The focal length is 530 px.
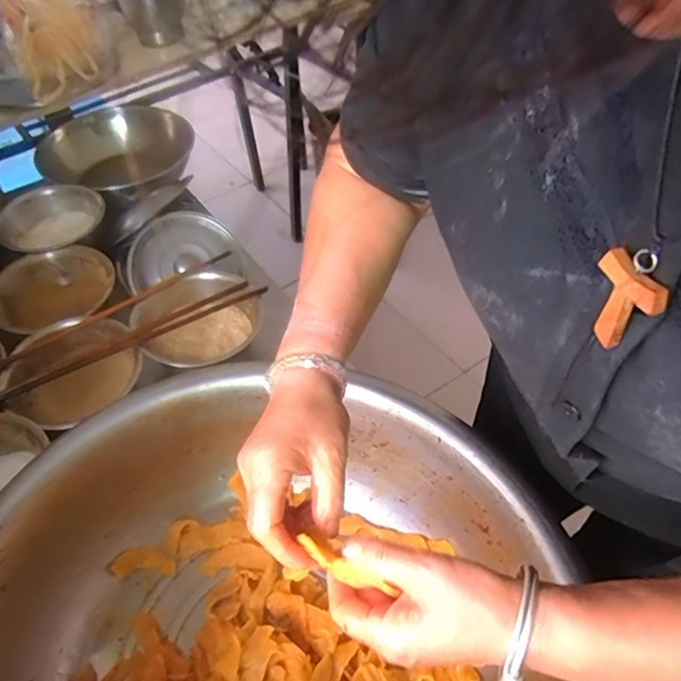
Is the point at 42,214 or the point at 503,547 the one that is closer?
the point at 503,547

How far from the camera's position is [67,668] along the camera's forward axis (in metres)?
0.51

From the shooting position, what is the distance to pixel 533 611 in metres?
0.28

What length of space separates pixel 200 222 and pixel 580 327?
28.24 inches

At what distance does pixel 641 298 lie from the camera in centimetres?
21.1

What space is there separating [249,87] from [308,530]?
194.6 centimetres

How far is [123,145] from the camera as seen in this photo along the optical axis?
114.1 centimetres

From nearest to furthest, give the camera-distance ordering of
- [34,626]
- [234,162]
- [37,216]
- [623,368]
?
1. [623,368]
2. [34,626]
3. [37,216]
4. [234,162]

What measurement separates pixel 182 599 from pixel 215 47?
4.323 ft

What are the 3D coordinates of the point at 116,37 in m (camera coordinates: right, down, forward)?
(-0.521, -0.699, 1.247)

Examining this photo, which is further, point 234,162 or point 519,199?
point 234,162

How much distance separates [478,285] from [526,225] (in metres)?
0.05

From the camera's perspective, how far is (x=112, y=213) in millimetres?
910

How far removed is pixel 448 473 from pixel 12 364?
1.883ft

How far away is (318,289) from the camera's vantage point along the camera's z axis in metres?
0.40

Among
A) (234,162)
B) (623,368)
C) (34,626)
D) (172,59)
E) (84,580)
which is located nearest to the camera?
(623,368)

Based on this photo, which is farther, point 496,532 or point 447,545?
point 447,545

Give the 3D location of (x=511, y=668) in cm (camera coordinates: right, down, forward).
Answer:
(9.1, 17.5, 28.1)

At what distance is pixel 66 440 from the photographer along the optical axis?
1.690 ft

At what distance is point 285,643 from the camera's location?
1.645 ft

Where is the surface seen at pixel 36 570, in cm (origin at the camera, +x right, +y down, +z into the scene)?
(-30.2, 22.8, 49.4)

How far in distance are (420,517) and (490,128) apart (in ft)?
1.48

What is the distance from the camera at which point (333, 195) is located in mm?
441
